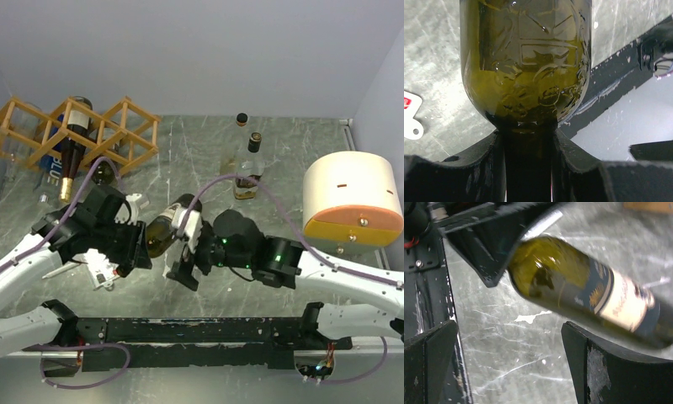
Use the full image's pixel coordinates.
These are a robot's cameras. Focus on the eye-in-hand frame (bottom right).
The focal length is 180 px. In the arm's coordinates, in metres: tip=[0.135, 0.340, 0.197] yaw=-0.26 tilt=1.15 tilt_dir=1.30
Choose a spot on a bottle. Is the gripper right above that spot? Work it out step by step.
Bottle: at (595, 290)
Going straight down, the gripper lands at: (512, 341)
Error right in the picture ≈ 0.084 m
Error up in the picture ≈ 0.037 m
Picture right, in the arm's axes = (cos(yaw), sin(yaw)) = (cos(-0.26), sin(-0.26)) = (0.966, -0.257)
Picture up, in the arm's axes = (-sin(yaw), cos(yaw)) = (0.257, 0.966)
Move = error right × picture right + error up × picture up = 0.084 × (0.966, -0.257) + 0.037 × (0.257, 0.966) = (0.091, 0.014) m
New position = tip + move = (0.135, 0.340) + (0.091, 0.014) = (0.226, 0.354) m
Length of the move = √(0.091² + 0.014²) = 0.092 m
Lined up (within 0.02 m)? 0.092 ≥ 0.02, so no
